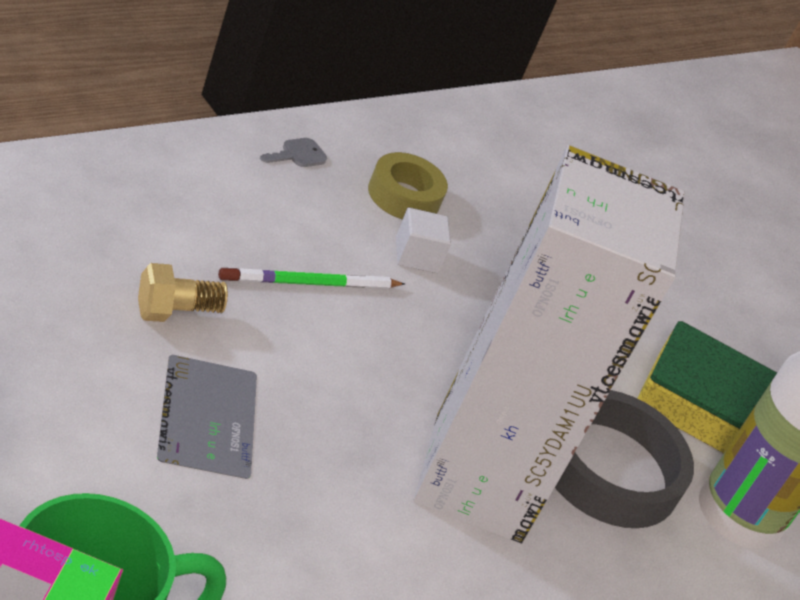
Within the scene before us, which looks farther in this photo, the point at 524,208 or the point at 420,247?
the point at 524,208

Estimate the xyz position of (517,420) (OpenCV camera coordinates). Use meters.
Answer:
(0.064, 0.066, 0.885)

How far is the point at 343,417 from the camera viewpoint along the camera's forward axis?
0.972m

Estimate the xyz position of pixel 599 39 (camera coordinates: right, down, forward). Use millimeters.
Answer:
(422, -551, 3426)

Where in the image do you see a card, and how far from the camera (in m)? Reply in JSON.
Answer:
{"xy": [208, 417], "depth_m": 0.935}

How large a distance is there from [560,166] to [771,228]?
18.52 inches

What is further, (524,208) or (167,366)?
(524,208)

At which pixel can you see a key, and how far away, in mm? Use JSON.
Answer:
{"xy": [298, 153], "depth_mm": 1147}

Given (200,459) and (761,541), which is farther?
(761,541)

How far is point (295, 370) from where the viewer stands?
0.988 m

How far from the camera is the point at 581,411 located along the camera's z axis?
0.872 m

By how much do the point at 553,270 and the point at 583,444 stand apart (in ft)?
0.761

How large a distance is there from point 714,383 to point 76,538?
0.469m

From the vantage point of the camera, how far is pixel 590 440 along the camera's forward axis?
3.370 feet

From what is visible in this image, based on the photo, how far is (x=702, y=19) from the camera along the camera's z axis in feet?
11.967

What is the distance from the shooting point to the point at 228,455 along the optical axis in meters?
0.918

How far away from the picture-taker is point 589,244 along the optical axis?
0.806 meters

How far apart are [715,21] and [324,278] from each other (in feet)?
9.151

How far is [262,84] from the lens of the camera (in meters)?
2.704
